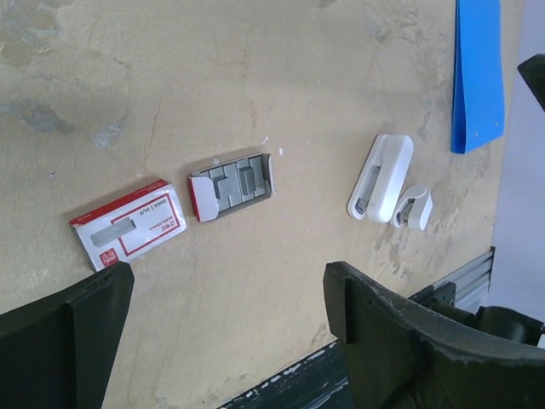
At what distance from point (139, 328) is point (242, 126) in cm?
17.6

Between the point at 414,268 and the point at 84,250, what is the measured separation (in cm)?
48.3

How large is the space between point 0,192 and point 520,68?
0.318m

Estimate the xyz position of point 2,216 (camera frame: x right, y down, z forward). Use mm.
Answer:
(-151, 7, 195)

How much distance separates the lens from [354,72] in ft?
1.283

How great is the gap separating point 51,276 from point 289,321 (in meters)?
0.238

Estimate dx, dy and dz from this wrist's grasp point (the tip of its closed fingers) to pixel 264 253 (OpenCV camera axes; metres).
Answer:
(0.008, 0.019, 0.194)

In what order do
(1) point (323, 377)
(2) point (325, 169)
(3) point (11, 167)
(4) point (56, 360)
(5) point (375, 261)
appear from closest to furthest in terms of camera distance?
(4) point (56, 360)
(3) point (11, 167)
(2) point (325, 169)
(1) point (323, 377)
(5) point (375, 261)

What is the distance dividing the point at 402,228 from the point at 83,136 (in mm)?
427

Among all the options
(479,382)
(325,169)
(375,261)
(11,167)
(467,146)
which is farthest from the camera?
(467,146)

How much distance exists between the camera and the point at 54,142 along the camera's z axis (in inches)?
8.19

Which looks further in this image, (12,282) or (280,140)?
(280,140)

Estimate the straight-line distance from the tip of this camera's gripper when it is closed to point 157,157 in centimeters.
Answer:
13.8

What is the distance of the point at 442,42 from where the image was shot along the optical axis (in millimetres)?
511

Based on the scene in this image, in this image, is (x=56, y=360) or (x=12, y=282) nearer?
(x=56, y=360)

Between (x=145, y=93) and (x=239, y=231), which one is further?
(x=239, y=231)

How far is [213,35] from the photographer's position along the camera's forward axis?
0.883ft

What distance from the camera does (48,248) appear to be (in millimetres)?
214

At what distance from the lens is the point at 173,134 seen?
259mm

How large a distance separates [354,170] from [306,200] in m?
0.084

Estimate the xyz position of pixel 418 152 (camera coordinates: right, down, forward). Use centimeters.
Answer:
(20.0, -7.2, 51.4)

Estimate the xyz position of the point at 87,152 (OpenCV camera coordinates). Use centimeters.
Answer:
(-11.6, -3.2, 22.1)

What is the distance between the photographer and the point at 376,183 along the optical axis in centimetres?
40.8

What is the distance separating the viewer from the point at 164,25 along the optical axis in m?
0.243

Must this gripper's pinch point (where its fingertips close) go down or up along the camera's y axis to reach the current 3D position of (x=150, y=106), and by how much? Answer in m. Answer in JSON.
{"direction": "up", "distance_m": 0.093}

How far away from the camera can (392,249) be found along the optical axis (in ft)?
1.660

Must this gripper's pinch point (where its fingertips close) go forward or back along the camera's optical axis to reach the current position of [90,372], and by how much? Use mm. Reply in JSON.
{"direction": "back", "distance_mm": 42}
